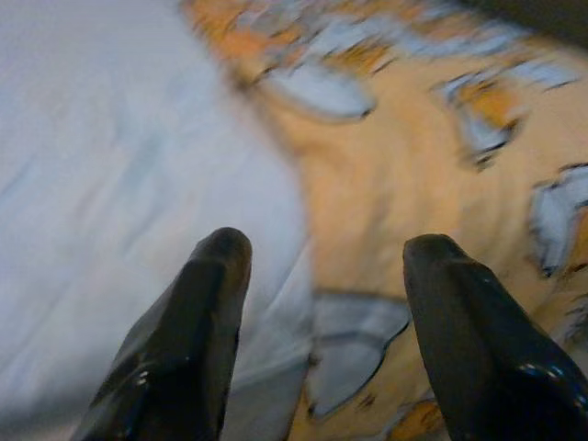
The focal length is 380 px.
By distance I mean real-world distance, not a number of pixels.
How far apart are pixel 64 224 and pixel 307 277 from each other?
0.646ft

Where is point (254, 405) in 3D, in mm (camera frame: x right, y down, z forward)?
(-38, 171, 346)

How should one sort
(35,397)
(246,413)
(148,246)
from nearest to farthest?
1. (35,397)
2. (148,246)
3. (246,413)

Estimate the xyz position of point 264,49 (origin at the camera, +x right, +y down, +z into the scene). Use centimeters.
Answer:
(-5.0, -27.8, 60.2)

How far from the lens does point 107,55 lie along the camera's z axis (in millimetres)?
534

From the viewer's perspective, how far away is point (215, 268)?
7.9cm

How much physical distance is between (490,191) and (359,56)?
35.0 centimetres

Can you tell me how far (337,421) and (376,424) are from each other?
0.071m

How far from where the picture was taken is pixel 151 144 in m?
0.377

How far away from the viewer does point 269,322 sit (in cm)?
30.9

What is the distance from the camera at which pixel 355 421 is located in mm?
403

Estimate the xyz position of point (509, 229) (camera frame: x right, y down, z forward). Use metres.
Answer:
(0.238, 0.009, 0.412)

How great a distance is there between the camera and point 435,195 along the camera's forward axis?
1.252ft

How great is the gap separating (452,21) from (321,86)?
2.228 feet

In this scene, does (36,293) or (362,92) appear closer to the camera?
(36,293)

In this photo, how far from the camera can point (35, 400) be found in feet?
0.752

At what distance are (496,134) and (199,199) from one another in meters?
0.380

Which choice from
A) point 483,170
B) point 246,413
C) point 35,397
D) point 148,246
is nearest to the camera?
point 35,397

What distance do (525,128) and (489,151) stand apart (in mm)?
111

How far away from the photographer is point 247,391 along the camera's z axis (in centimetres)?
32.5

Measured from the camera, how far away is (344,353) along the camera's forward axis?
0.341 metres

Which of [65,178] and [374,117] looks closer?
[65,178]
